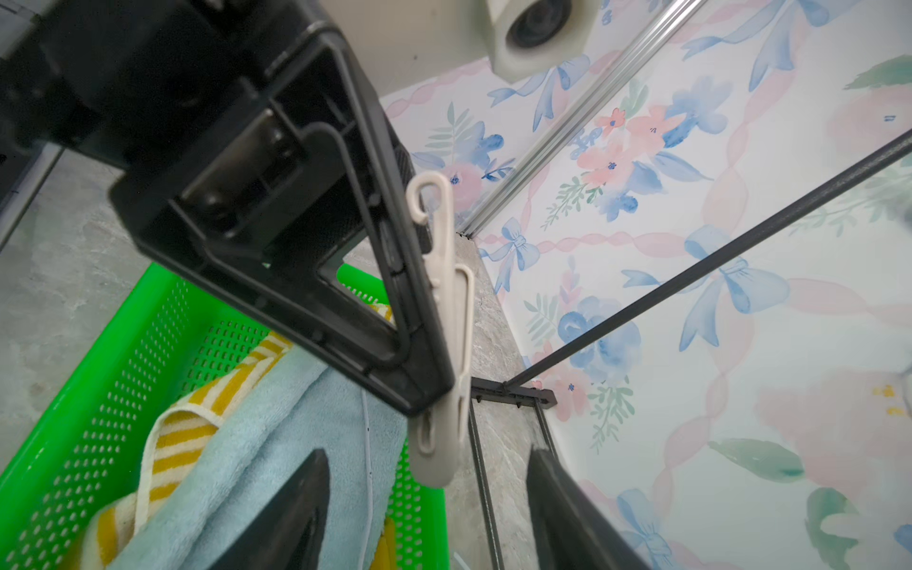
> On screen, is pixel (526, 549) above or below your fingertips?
Below.
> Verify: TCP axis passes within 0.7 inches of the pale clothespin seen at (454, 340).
Nope.
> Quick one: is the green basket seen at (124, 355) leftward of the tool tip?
Yep.
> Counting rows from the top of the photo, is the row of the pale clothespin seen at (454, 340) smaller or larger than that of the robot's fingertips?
Smaller.
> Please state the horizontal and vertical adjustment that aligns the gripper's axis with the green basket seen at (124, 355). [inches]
Left: 7.8 inches, down: 1.5 inches.
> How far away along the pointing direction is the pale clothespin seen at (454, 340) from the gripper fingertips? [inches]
Approx. 0.3 inches.
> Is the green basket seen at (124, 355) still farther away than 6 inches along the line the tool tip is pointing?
Nope.
